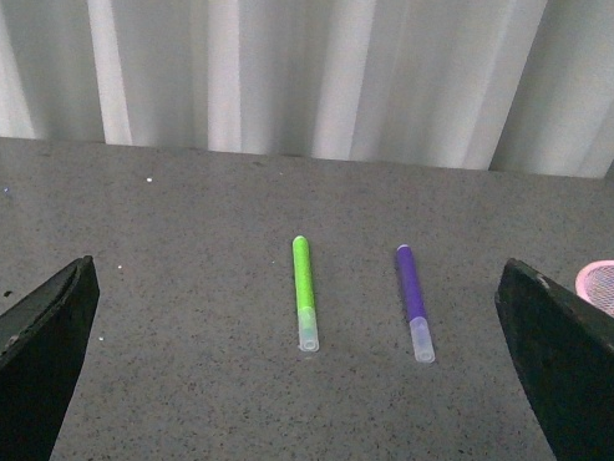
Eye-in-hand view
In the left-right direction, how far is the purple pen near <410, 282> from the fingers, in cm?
Approximately 14.6 cm right.
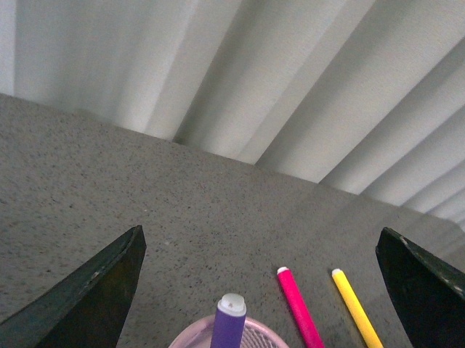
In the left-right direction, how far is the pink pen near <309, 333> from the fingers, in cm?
Approximately 7.3 cm right.
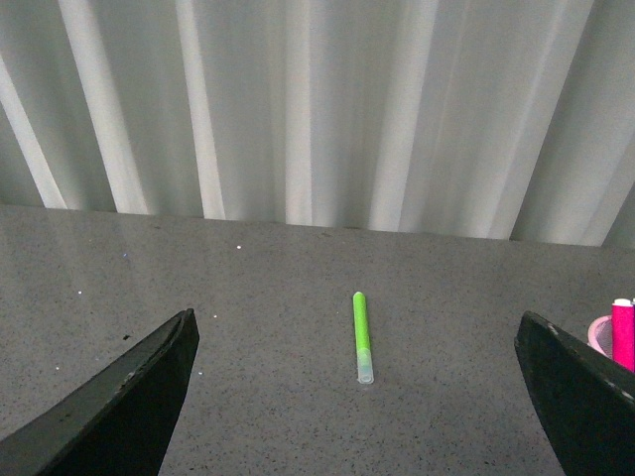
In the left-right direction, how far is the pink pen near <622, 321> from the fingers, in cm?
Approximately 26.4 cm right.
